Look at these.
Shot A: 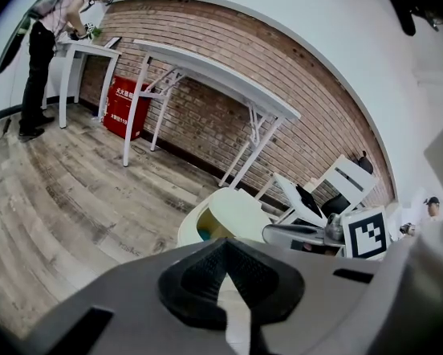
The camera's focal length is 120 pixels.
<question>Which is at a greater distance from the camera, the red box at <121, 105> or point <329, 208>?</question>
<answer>point <329, 208></answer>
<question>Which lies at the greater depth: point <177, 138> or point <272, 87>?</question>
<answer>point <177, 138></answer>
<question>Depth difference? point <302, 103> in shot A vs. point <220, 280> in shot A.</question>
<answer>around 71.6 cm</answer>
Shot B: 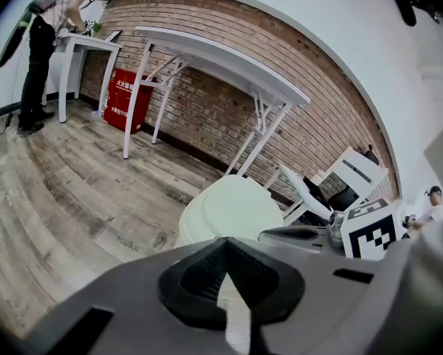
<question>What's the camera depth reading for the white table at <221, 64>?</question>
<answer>around 39.0 cm</answer>
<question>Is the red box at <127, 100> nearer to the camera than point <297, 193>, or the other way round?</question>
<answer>the red box at <127, 100></answer>
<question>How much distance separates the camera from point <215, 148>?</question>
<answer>around 109.7 cm</answer>
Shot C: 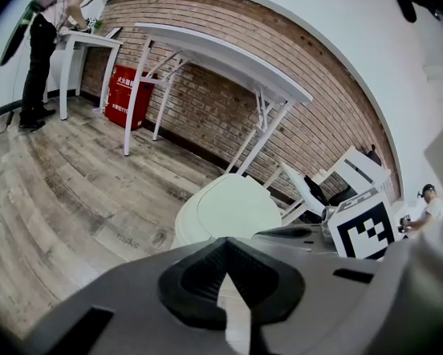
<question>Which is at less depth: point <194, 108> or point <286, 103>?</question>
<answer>point <286, 103></answer>
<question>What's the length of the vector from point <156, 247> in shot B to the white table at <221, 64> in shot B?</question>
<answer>around 81.0 cm</answer>
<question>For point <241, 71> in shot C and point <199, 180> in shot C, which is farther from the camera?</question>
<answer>point <199, 180> in shot C</answer>
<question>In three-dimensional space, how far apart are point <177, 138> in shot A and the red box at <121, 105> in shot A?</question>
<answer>around 59.5 cm</answer>
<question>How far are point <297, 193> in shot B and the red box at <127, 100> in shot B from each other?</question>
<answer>around 189.2 cm</answer>
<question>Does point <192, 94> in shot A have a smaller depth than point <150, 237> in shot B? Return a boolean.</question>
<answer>false</answer>
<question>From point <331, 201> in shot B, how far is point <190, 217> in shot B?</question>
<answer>around 143.8 cm</answer>
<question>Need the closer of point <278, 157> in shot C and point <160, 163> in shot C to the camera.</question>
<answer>point <160, 163> in shot C</answer>
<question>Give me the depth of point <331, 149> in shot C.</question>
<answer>around 91.0 cm</answer>
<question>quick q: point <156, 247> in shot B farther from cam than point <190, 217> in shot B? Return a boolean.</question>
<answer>true</answer>
